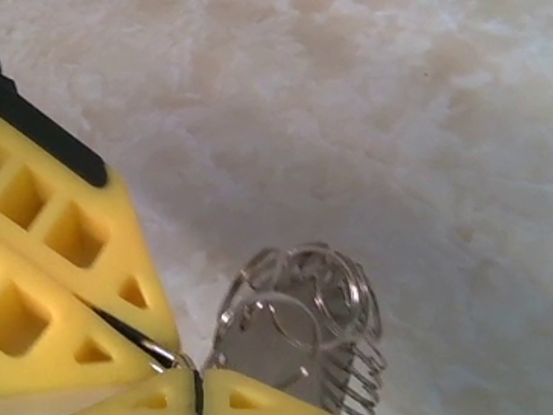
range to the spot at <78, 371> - 9.9 cm
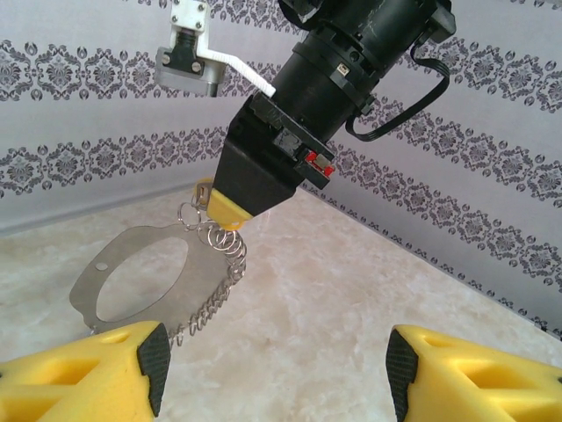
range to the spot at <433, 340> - 8.0 cm
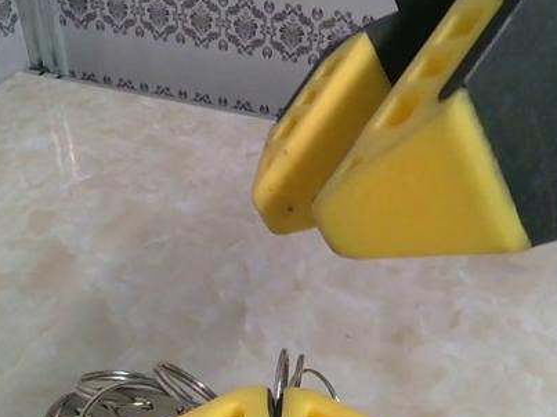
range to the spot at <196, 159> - 55.5 cm
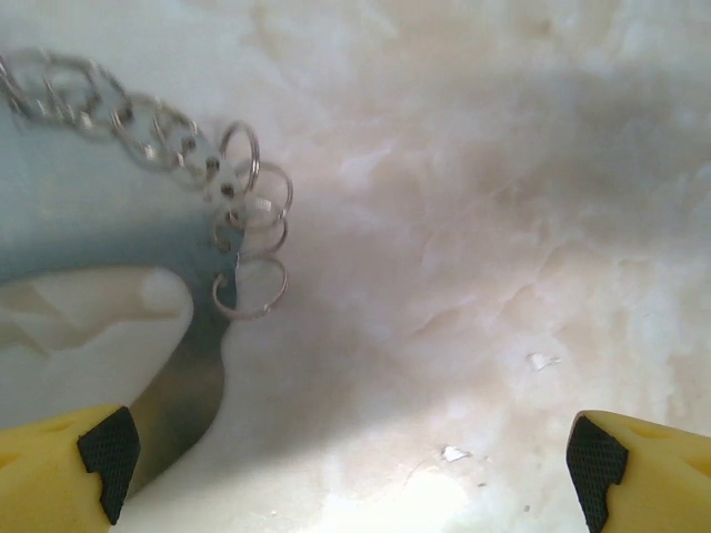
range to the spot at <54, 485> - 7.1 cm
